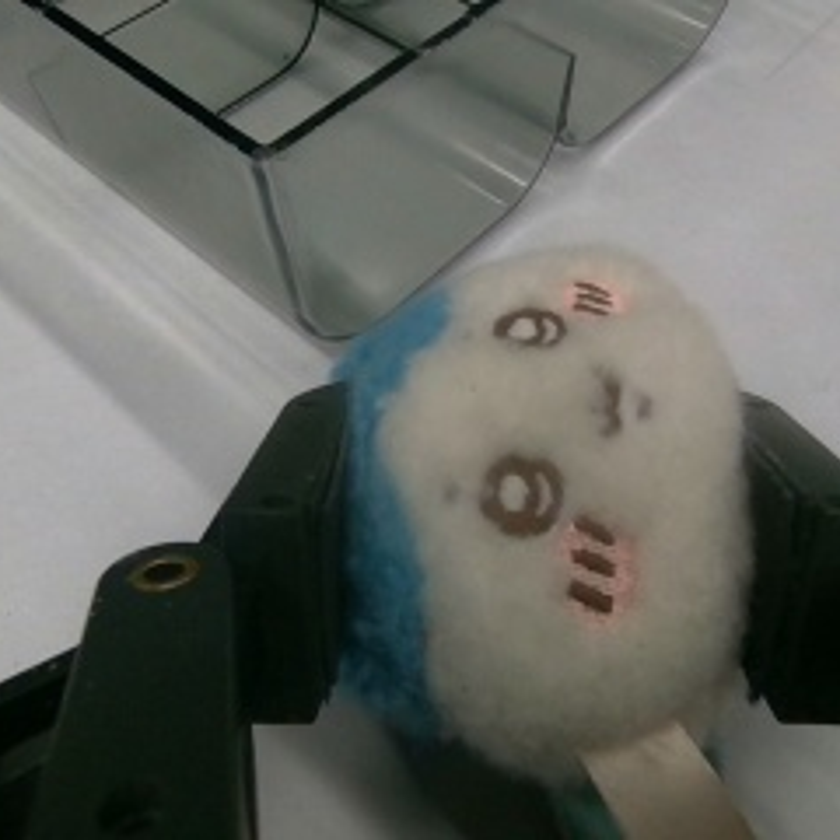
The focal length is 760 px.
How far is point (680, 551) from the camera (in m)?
0.073
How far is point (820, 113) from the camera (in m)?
0.156
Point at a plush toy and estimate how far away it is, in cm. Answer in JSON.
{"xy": [551, 572], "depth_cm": 7.1}
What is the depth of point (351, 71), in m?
0.159
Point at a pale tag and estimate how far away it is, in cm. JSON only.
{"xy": [659, 782], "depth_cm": 6.4}
